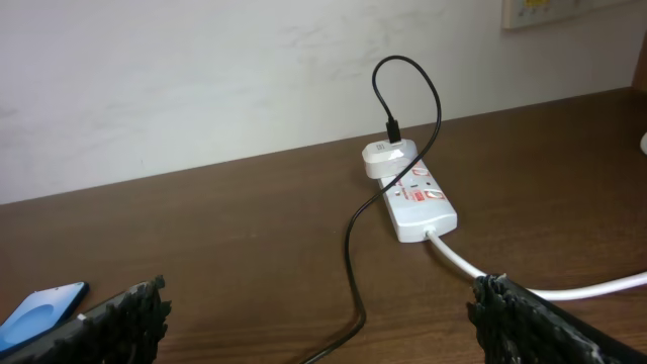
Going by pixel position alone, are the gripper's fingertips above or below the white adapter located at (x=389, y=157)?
below

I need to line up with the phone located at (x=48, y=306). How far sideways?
0.303 m left

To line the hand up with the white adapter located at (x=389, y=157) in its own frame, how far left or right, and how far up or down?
0.085 m right, then 0.072 m down

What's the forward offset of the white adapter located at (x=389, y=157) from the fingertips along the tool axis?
0.316 m

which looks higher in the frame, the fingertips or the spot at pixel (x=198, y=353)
the fingertips

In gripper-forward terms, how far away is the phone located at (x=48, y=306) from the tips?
0.196 m

